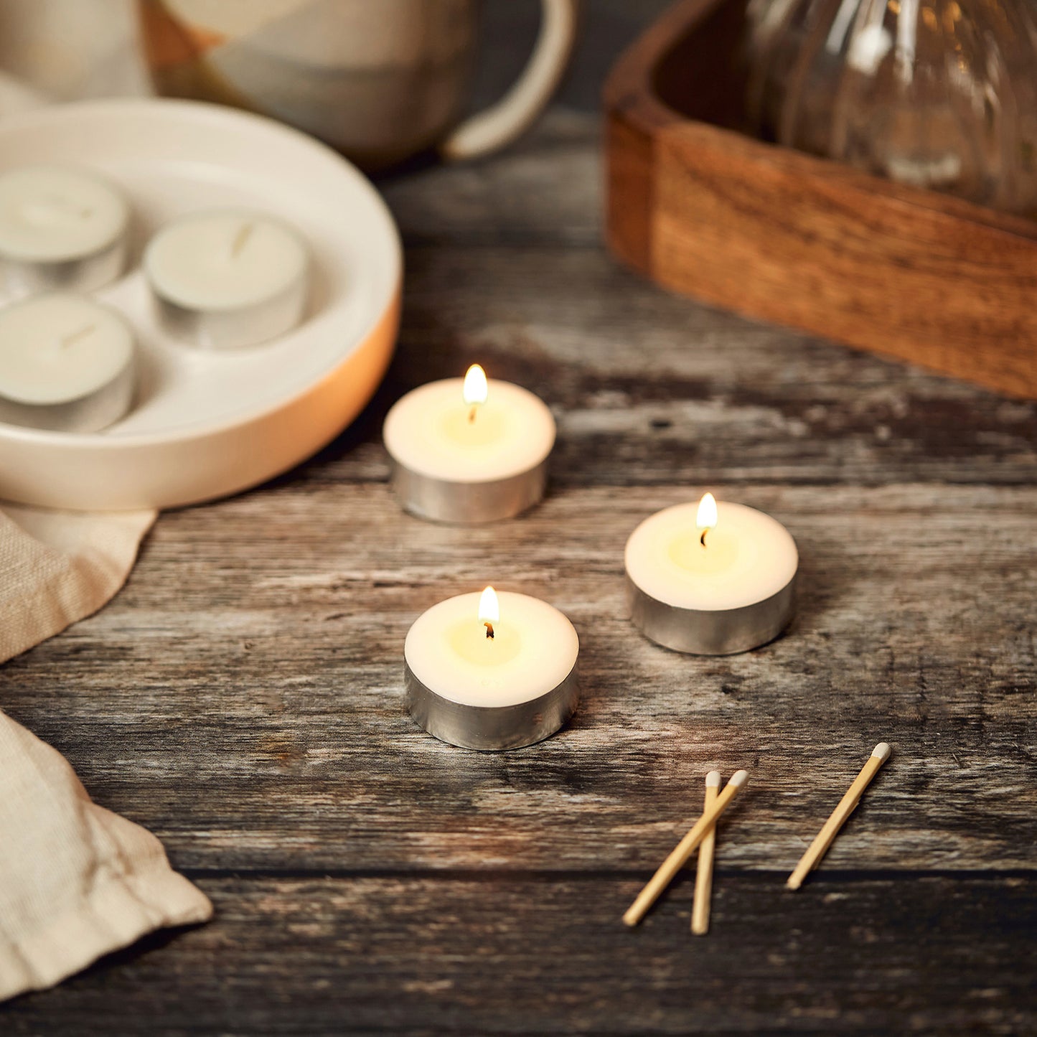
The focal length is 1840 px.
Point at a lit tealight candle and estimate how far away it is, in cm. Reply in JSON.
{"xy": [710, 577], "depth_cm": 40.8}
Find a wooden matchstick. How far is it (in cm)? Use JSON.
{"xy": [683, 850], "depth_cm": 36.6}
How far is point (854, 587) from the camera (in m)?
0.430
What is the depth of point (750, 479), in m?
0.460
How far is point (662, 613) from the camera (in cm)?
40.7
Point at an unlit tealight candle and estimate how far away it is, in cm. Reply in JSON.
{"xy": [227, 279], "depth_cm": 45.6}
